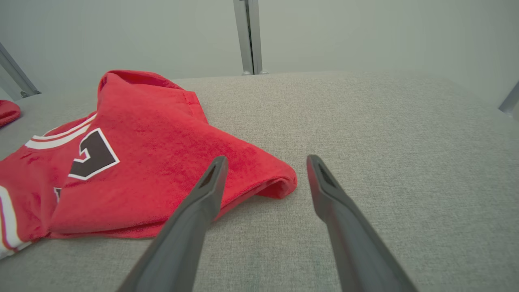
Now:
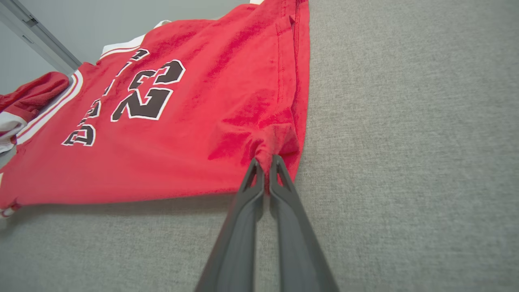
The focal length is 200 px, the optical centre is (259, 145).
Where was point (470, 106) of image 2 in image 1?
[356, 197]
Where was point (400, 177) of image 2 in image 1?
[306, 249]
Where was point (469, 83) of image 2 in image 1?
[358, 179]
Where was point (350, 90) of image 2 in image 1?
hidden
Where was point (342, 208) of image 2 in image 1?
[263, 274]
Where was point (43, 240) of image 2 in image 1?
out of view
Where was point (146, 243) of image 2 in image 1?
out of view
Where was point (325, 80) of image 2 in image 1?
hidden
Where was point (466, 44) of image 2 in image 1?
[361, 148]
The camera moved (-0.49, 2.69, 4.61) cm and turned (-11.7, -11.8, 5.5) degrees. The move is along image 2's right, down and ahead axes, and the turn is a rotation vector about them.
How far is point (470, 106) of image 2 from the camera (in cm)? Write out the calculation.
Same point in image 1: (356, 197)
Lens distortion: too large to triangulate
Estimated depth: about 12.1 cm
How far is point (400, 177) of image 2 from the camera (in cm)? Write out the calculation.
Same point in image 1: (306, 249)
Lens distortion: small
Without the rotation = (306, 249) rotated by (11.7, 11.8, -5.5) degrees = (355, 200)
Parallax in x = 355 - 400 = -45 px
Pixels from centre = 355 - 259 = 96 px
Depth = (focal length * move right - pixels from centre * move ahead) / parallax = (200 * (-0.49) - 96 * 4.61) / (-45) = (-98 - 442.56) / (-45) = -540.56 / (-45) = 12.0 cm
